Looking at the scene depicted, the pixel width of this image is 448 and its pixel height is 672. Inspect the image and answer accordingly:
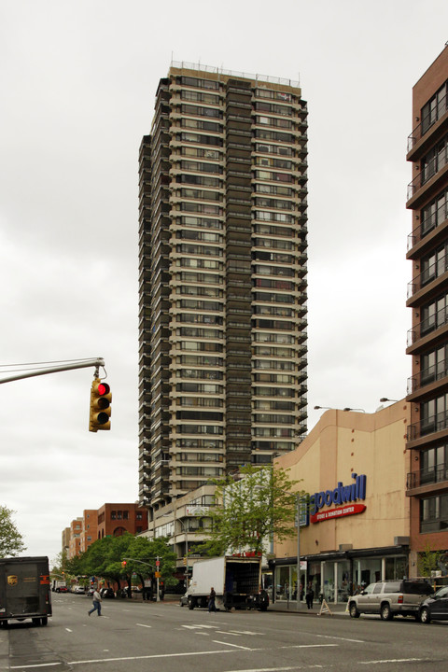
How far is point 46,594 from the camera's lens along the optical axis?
3700 cm

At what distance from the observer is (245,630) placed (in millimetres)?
28625

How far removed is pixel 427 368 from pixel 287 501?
797 inches

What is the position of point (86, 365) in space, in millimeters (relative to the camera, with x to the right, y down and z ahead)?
(-3238, 691, 19094)

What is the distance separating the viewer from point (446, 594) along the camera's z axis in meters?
32.3

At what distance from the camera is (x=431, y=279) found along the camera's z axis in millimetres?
52875

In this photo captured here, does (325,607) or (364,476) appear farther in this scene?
(364,476)

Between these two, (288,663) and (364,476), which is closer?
(288,663)

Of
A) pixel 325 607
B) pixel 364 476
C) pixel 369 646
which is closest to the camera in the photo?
pixel 369 646

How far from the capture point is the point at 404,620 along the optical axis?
37625 mm

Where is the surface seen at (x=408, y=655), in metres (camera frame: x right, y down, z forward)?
(4.19, 7.26, 18.44)

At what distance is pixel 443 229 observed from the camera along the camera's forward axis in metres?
50.4

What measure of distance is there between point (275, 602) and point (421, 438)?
27517 millimetres

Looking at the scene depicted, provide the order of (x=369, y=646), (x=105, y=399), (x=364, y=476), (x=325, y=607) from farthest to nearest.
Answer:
1. (x=364, y=476)
2. (x=325, y=607)
3. (x=369, y=646)
4. (x=105, y=399)

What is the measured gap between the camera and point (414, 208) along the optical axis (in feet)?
183

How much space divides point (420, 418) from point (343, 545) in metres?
12.7

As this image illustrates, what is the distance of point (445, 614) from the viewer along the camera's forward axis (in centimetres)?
3200

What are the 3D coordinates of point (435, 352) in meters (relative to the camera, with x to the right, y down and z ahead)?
(13.43, 1.04, 51.59)

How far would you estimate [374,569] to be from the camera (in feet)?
182

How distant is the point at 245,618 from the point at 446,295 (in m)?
23.3

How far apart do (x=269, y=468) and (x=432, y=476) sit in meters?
23.4

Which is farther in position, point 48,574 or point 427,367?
point 427,367

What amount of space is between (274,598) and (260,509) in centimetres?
907
